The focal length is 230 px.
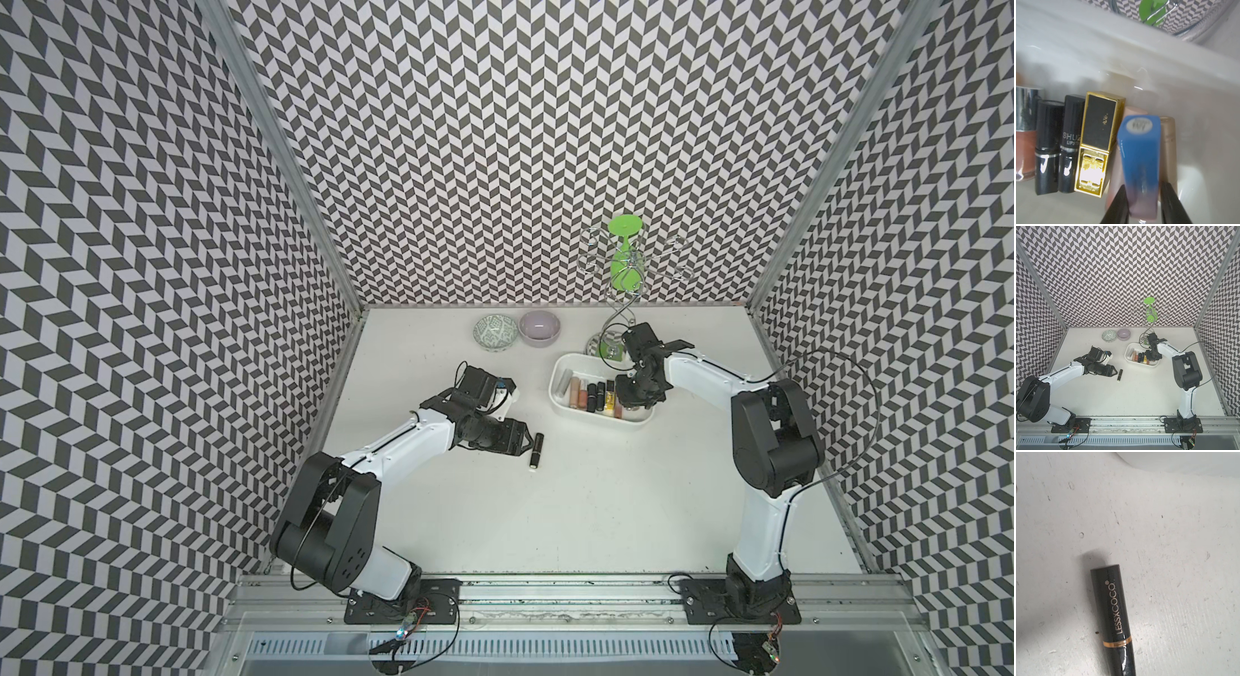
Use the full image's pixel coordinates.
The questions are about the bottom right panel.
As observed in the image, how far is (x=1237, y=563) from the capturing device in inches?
9.76

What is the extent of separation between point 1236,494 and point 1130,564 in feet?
0.465

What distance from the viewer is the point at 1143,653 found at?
0.601 ft

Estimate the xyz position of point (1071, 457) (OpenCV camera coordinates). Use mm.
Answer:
(-38, -65, 153)

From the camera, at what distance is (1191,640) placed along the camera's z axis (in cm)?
21.2

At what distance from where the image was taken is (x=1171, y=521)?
0.200 metres

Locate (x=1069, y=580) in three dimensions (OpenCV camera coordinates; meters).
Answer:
(-0.040, 0.011, 0.150)

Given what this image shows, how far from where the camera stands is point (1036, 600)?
13.8cm

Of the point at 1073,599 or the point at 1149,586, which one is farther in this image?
the point at 1149,586

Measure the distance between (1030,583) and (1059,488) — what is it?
62 millimetres

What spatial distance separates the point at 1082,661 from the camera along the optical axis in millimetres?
154

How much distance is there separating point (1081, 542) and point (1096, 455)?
2.28 inches

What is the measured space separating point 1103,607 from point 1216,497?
0.506 feet

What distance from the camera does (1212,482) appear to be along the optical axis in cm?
22.8

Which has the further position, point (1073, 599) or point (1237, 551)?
point (1237, 551)

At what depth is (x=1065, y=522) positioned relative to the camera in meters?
0.150

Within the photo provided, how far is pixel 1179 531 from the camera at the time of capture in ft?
0.673

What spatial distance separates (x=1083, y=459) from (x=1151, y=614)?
0.121m

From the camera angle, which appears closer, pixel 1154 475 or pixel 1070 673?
pixel 1070 673

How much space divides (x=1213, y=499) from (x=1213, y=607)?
96 mm

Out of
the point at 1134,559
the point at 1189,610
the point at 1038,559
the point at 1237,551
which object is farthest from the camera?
the point at 1237,551

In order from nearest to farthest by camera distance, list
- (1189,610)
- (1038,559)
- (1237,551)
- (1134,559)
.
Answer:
(1038,559)
(1134,559)
(1189,610)
(1237,551)

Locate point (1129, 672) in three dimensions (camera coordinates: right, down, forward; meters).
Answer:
(0.001, 0.071, 0.152)
